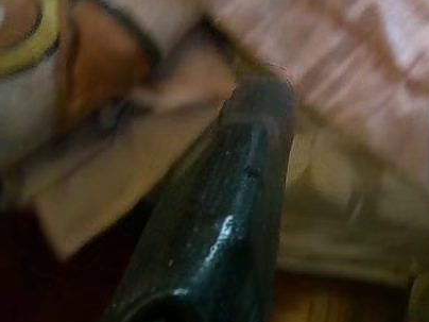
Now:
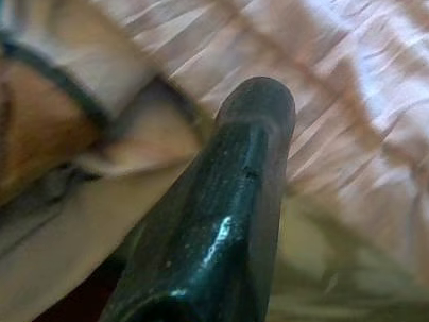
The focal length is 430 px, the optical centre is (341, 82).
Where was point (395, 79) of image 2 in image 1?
[416, 24]
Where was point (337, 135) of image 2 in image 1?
[365, 70]
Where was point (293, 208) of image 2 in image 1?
[324, 138]
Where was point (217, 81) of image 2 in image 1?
[257, 23]
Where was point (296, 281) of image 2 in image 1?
[323, 210]
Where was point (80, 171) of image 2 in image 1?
[133, 104]
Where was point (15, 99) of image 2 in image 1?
[81, 34]
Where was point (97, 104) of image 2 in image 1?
[151, 41]
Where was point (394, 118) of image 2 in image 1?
[415, 57]
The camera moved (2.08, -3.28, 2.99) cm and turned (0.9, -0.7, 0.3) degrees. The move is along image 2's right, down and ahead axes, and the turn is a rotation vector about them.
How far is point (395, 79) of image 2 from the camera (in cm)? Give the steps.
Same point in image 1: (416, 24)
Lens distortion: small
Corrected for the turn = (416, 24) rotated by (-0.9, 0.7, -0.3) degrees = (421, 30)
Shift in y = 30 − 79 = -49 px
Pixels from centre = 30 − 82 = -52 px
Depth = (focal length × move down − pixels from centre × move ahead) ÷ shift = (430 × (-3.28) − (-52) × 2.99) ÷ (-49) = (-1410.4 − (-155.48)) ÷ (-49) = -1254.92 ÷ (-49) = 25.6 cm
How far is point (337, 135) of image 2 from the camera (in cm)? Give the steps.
Same point in image 1: (365, 70)
Lens distortion: small
Corrected for the turn = (365, 70) rotated by (-0.9, 0.7, -0.3) degrees = (370, 77)
Shift in y = 77 − 135 = -58 px
Pixels from centre = 77 − 82 = -5 px
Depth = (focal length × move down − pixels from centre × move ahead) ÷ shift = (430 × (-3.28) − (-5) × 2.99) ÷ (-58) = (-1410.4 − (-14.95)) ÷ (-58) = -1395.45 ÷ (-58) = 24.1 cm
